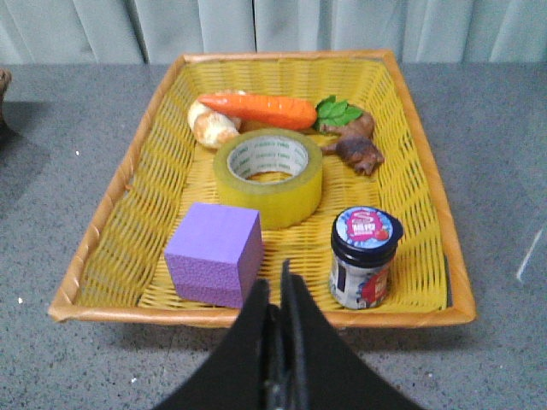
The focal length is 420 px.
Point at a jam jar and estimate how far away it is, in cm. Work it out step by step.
Pixel: (365, 257)
Edges: (333, 250), (389, 265)
Size in the image = sqrt((389 - 333)**2 + (265 - 250)**2) = 58 px
True size ~ 4.2 cm
Distance = focal length * true size / size in the image = 420 * 4.2 / 58 = 30.4 cm
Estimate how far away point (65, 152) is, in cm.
54.2
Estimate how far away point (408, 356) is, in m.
0.322
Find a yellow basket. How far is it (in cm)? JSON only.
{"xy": [120, 206], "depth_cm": 38.2}
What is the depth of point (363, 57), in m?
0.540
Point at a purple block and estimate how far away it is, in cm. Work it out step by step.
Pixel: (214, 253)
Edges: (204, 301), (223, 205)
Size in the image = sqrt((223 - 204)**2 + (301 - 205)**2) = 98 px
True size ~ 8.0 cm
Distance = focal length * true size / size in the image = 420 * 8.0 / 98 = 34.3 cm
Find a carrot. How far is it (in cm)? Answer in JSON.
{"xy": [257, 108], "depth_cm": 48.5}
